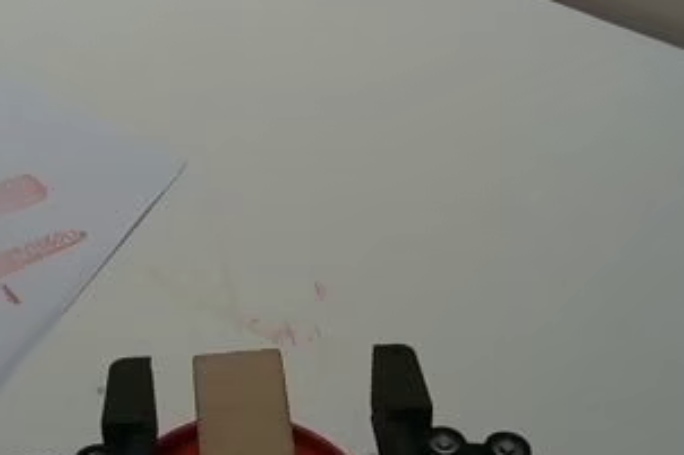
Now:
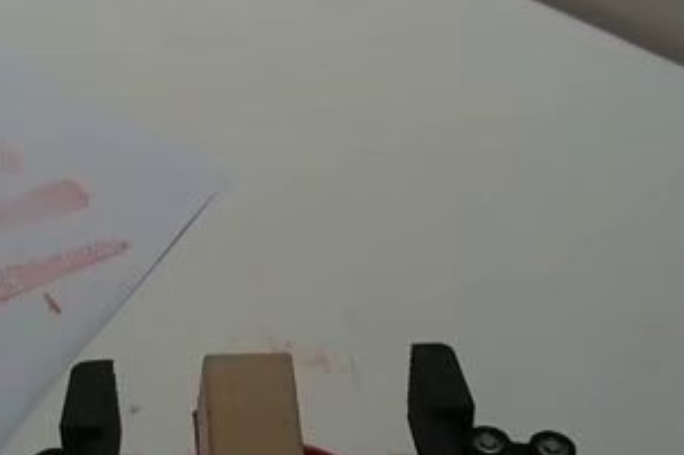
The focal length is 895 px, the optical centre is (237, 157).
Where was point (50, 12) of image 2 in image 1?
[8, 15]
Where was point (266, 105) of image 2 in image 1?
[223, 92]
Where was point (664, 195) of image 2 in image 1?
[626, 158]
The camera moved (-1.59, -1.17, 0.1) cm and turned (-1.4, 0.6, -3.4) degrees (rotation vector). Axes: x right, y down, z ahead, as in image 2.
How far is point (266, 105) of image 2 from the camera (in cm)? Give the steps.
Same point in image 1: (223, 92)
Lens distortion: small
Corrected for the turn = (223, 92) rotated by (1.4, -0.6, 3.4) degrees = (218, 69)
Disparity in x = 218 − 266 = -48 px
Pixels from centre = 218 − 237 = -19 px
Depth = (focal length × move right − pixels from centre × move ahead) / disparity = (895 × (-1.59) − (-19) × 0.1) / (-48) = (-1423.05 − (-1.9)) / (-48) = -1421.15 / (-48) = 29.6 cm
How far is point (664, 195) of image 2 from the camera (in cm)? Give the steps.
Same point in image 1: (626, 158)
Lens distortion: small
Corrected for the turn = (626, 158) rotated by (1.4, -0.6, 3.4) degrees = (615, 159)
Disparity in x = 615 − 664 = -49 px
Pixels from centre = 615 − 237 = 378 px
Depth = (focal length × move right − pixels from centre × move ahead) / disparity = (895 × (-1.59) − 378 × 0.1) / (-49) = (-1423.05 − 37.8) / (-49) = -1460.85 / (-49) = 29.8 cm
